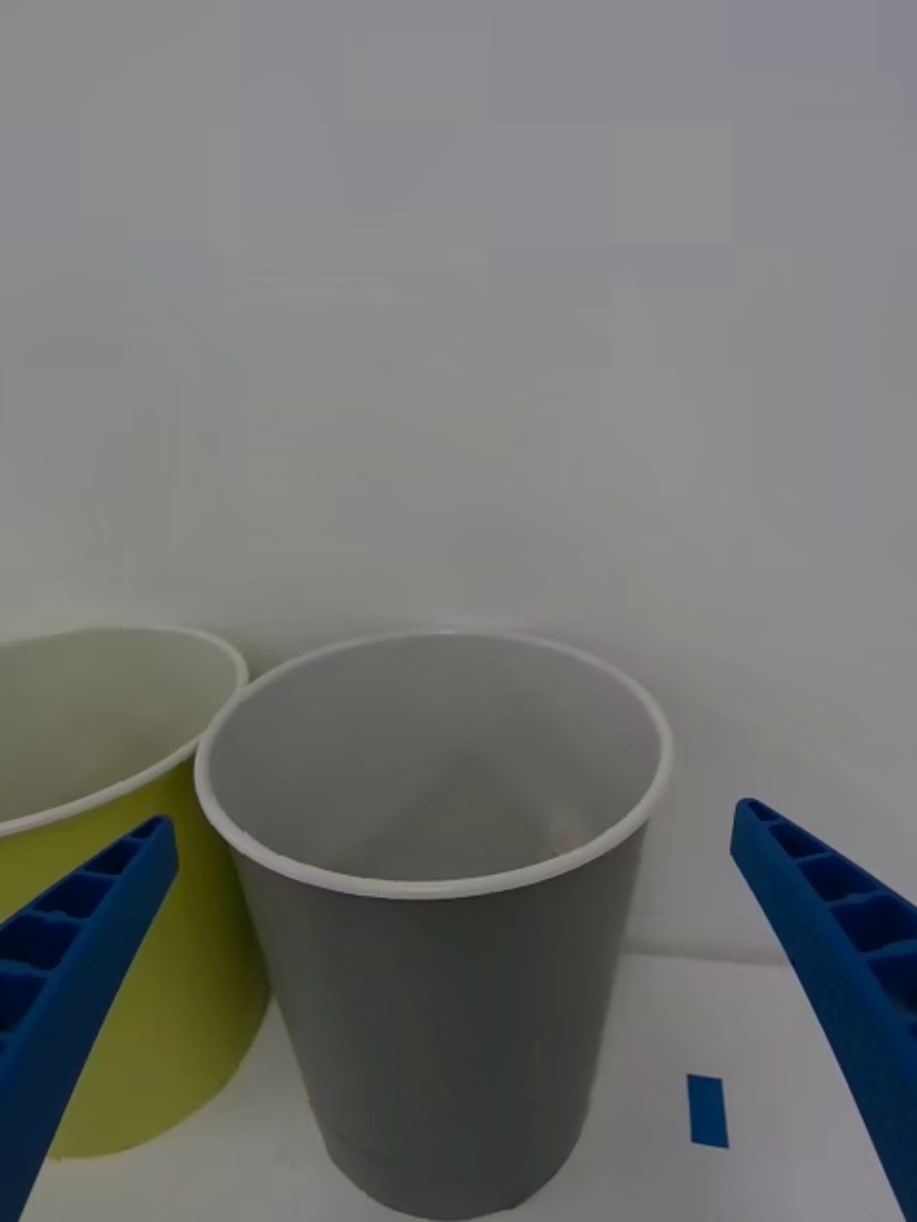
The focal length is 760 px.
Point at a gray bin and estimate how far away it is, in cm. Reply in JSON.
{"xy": [438, 888], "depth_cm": 24.3}
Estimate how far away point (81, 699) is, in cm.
46.7
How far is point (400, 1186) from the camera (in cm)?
34.8
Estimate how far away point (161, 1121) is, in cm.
39.5
